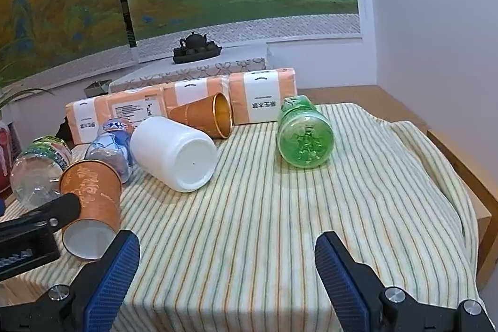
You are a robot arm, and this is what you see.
Q1. If the camera pans right, will the white container at column 171, row 150 drift toward the middle of the frame? Return JSON.
A1. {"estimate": "no"}

Q2. If the cup at column 92, row 180 is to end up where the green bottle at column 304, row 131 is now, must it go left or right in the camera view? Return JSON.
A2. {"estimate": "right"}

Q3. Hooking the cup at column 92, row 180 and towing it rightward across the picture would take it which way, away from the centre or toward the centre? Return JSON.
A3. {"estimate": "toward the centre"}

